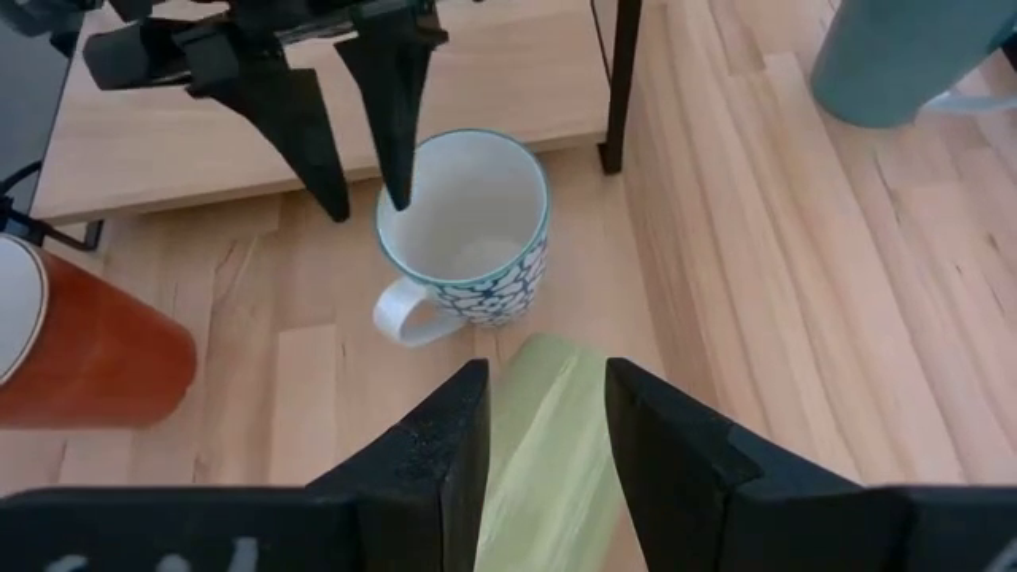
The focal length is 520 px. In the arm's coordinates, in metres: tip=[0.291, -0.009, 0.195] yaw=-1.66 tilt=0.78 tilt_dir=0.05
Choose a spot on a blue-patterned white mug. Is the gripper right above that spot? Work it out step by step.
Blue-patterned white mug: pixel (464, 224)
Spot straight below the gripper: (566, 448)
Offset right in the picture ≈ -0.050 m
Offset up in the picture ≈ 0.118 m
Picture right, in the arm's axes = (cos(yaw), sin(yaw)) = (cos(-1.66), sin(-1.66)) = (-0.089, -0.996)
Picture up, in the arm's axes = (-sin(yaw), cos(yaw)) = (0.996, -0.089)
Move = offset right × picture right + offset up × picture up = -0.050 × (-0.089, -0.996) + 0.118 × (0.996, -0.089) = (0.122, 0.039) m
Goal = tip + move = (0.291, -0.009) + (0.122, 0.039) = (0.413, 0.030) m
Distance to move = √(0.122² + 0.039²) = 0.128 m
Lined up (within 0.02 m)? 0.128 ≥ 0.02, so no
